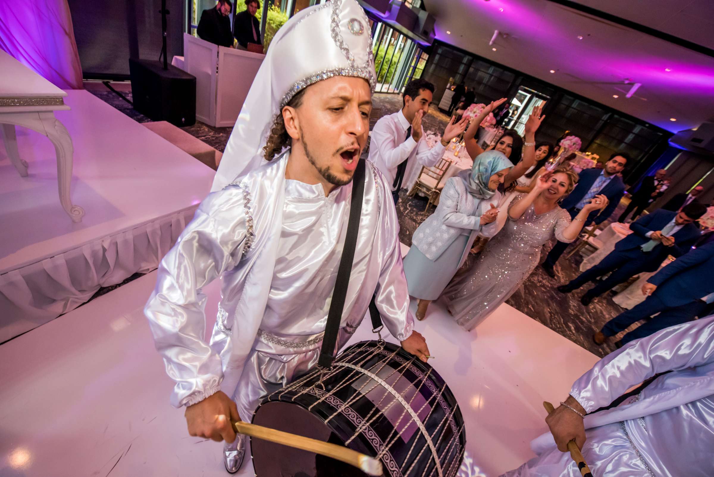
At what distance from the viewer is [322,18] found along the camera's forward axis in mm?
937

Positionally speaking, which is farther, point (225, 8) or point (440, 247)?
point (225, 8)

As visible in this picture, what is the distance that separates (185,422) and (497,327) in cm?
273

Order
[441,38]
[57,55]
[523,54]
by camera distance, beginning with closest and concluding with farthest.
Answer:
[57,55] < [523,54] < [441,38]

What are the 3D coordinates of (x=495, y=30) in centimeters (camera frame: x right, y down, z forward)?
(507, -760, 1049)

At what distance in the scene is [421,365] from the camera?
1.25 m

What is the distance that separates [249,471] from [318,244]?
1350 mm

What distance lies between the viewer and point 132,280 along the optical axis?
87.8 inches

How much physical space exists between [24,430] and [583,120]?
18.9m

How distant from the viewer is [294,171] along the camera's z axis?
3.41 feet

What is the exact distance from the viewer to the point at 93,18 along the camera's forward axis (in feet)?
16.5

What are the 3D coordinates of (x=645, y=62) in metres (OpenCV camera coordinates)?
(6.60, -4.03, 6.57)

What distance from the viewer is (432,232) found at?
234 centimetres

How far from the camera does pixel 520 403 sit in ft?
7.53

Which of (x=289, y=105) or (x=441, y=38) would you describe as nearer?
(x=289, y=105)

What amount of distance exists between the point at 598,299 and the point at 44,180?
21.6 ft

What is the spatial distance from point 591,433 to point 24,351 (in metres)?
2.96

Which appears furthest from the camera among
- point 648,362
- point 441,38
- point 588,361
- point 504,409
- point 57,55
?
point 441,38

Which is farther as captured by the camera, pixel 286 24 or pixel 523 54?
pixel 523 54

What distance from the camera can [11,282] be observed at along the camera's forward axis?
1.55 meters

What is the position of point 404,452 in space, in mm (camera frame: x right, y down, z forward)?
(158, 708, 950)

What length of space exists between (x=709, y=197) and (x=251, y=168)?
54.9 ft

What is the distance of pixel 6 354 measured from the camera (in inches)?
61.7
